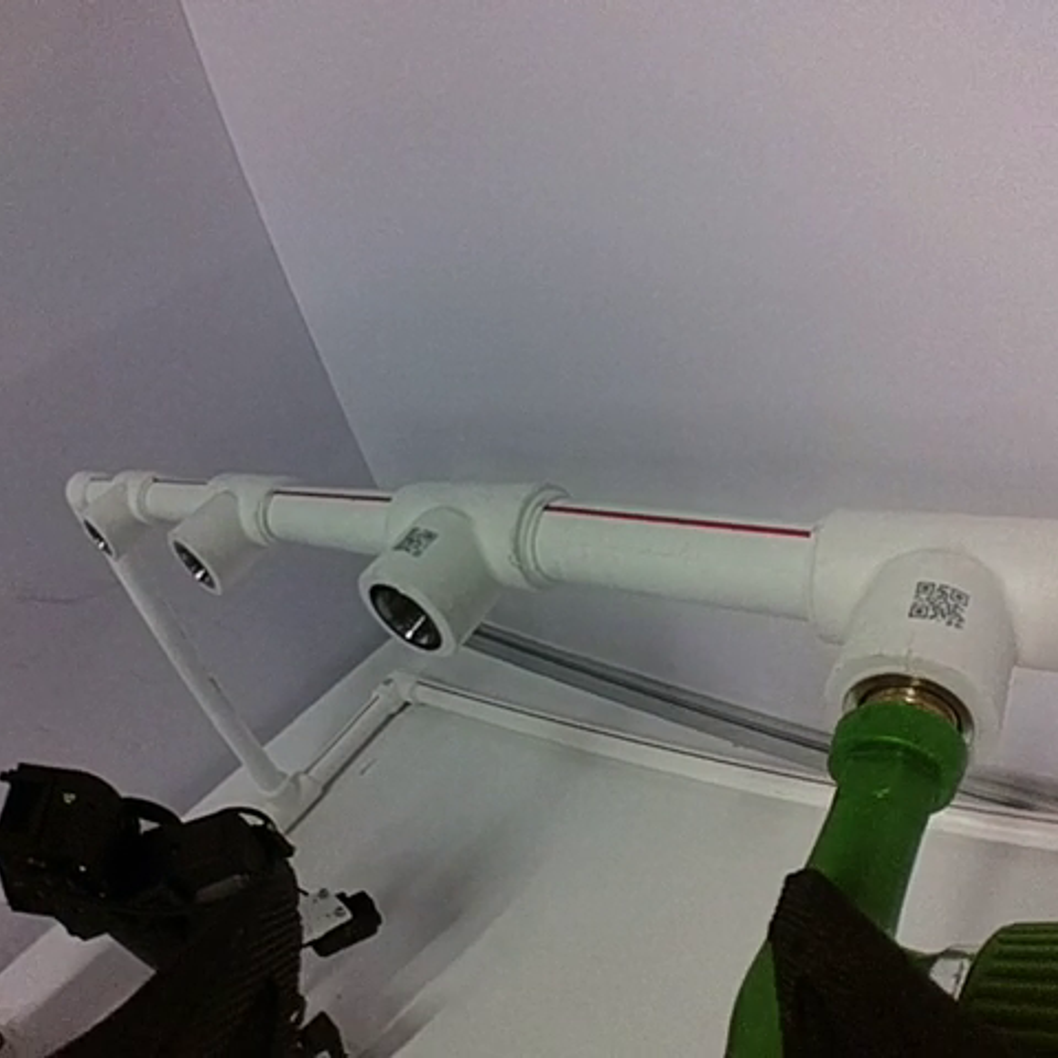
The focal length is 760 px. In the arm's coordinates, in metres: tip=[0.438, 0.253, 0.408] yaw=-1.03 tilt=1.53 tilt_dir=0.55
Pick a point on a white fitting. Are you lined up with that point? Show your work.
White fitting: at (931, 618)
Spot straight below the gripper: below the image
Gap right in the image ≈ 0.074 m
Gap up in the image ≈ 0.051 m
Image right, in the arm's axes = (cos(yaw), sin(yaw)) = (cos(-1.03), sin(-1.03)) = (0.515, -0.857)
Image up, in the arm's axes = (-sin(yaw), cos(yaw)) = (0.857, 0.515)
Move = gap right × image right + gap up × image up = 0.074 × (0.515, -0.857) + 0.051 × (0.857, 0.515) = (0.082, -0.037) m
Goal = tip + move = (0.438, 0.253) + (0.082, -0.037) = (0.520, 0.216) m
Distance to move = √(0.082² + (-0.037)²) = 0.090 m
Lined up (within 0.02 m)? 0.090 ≥ 0.02, so no
